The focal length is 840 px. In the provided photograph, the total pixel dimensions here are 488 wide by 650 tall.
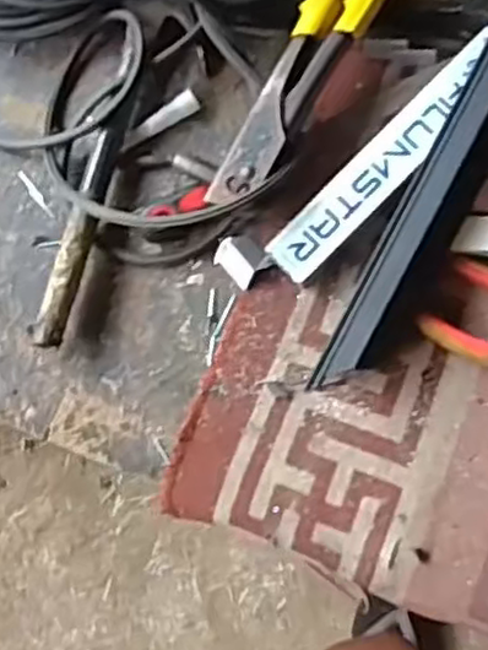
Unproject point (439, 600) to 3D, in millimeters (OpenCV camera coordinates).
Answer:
(131, 183, 568)

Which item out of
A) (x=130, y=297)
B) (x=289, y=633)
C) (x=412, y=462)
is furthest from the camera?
(x=289, y=633)

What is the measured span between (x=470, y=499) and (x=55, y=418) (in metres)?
0.309

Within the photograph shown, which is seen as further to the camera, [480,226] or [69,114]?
[69,114]

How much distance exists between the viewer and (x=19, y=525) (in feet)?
4.323

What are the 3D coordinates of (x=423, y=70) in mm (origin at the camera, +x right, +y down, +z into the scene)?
(144, -204, 652)

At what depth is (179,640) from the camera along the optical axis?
1.249 meters

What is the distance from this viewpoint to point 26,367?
2.157ft

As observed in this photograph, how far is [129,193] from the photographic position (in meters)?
0.671

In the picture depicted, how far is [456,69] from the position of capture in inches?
24.13

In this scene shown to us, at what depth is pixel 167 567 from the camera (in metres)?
1.276

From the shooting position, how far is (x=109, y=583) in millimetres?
1284

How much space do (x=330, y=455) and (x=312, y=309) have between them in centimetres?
10.8

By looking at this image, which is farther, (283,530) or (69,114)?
(69,114)

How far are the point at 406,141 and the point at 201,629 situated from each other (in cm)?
87.8

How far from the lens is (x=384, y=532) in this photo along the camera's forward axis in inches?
22.93

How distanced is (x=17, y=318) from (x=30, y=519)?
0.729 meters

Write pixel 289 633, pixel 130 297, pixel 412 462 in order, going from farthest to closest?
pixel 289 633 → pixel 130 297 → pixel 412 462

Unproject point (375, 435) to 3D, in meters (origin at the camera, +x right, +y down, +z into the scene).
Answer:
(0.094, 0.078, 0.599)

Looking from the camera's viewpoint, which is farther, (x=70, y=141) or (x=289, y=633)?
(x=289, y=633)

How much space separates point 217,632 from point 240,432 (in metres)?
0.730

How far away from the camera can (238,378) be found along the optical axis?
24.56 inches

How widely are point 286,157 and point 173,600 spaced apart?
2.780 feet
